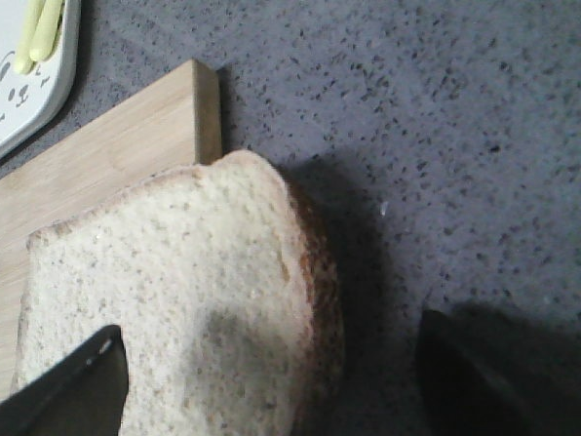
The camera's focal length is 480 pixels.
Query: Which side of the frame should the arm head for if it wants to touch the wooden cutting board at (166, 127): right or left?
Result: left
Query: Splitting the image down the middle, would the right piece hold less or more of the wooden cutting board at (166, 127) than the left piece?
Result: less
